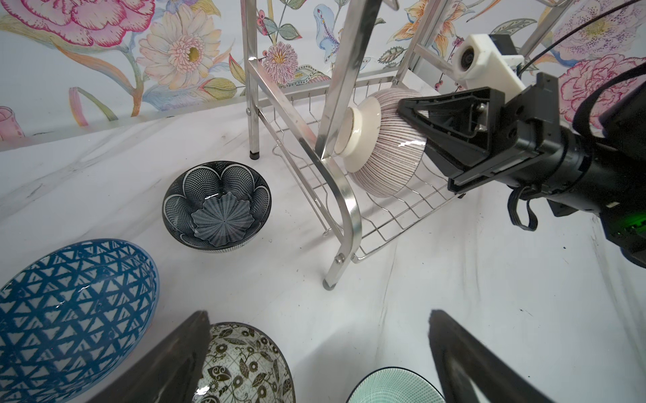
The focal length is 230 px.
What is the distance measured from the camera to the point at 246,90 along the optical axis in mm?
292

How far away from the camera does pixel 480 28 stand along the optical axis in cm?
58.8

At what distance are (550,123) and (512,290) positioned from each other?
0.28 m

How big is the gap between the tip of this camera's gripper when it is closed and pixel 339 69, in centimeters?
13.5

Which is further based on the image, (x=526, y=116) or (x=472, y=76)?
(x=472, y=76)

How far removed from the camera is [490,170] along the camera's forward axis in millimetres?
189

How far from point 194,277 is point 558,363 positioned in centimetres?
46.7

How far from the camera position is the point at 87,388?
0.16m

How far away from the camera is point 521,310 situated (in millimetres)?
323

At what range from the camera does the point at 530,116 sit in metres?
0.16

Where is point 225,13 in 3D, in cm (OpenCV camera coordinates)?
(-16.2, -29.3, 39.0)

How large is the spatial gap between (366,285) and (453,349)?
0.23 meters

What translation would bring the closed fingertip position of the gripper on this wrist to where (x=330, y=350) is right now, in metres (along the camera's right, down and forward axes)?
(0.013, 0.109, 0.156)

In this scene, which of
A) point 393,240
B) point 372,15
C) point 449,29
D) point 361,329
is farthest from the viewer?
point 449,29

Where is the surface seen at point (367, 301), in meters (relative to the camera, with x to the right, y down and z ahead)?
(0.060, 0.126, 0.288)

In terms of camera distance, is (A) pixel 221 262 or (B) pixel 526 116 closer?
(B) pixel 526 116

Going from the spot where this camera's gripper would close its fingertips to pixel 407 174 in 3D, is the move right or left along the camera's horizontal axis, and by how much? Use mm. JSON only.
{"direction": "right", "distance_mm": 85}

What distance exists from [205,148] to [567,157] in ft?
1.42

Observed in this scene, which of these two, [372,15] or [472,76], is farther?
[472,76]

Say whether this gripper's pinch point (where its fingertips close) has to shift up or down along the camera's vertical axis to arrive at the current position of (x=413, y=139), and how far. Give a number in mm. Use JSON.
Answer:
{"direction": "up", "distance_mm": 98}

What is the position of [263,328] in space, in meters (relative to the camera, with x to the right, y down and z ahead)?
(-0.061, 0.137, 0.249)

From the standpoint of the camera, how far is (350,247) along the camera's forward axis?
202 mm

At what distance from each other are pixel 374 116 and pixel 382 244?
190 mm

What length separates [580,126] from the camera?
196 mm

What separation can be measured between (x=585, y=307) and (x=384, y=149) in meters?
0.42

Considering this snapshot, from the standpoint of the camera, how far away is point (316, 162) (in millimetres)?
199

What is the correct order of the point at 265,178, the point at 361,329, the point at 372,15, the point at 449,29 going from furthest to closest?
the point at 449,29
the point at 265,178
the point at 361,329
the point at 372,15
